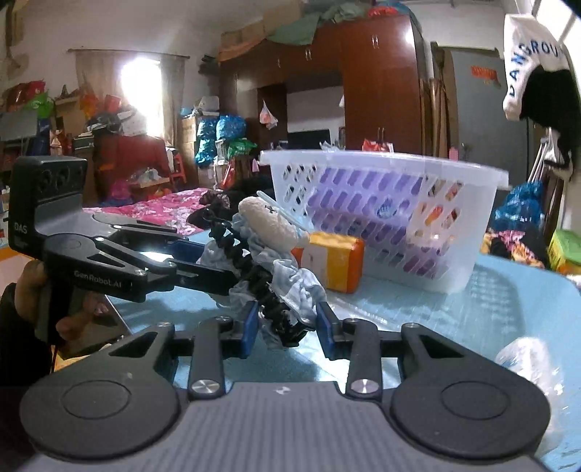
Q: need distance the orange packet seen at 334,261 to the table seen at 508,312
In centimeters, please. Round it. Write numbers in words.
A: Nineteen centimetres
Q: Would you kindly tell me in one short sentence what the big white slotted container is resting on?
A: The white slotted container is resting on the blue tabletop.
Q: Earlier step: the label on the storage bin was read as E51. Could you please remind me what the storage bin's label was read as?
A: The storage bin's label was read as E51.
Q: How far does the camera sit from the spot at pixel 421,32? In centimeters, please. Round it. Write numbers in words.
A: Two hundred three centimetres
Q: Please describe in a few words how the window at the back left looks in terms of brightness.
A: Very bright and overexposed.
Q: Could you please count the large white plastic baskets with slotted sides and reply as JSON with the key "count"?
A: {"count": 1}
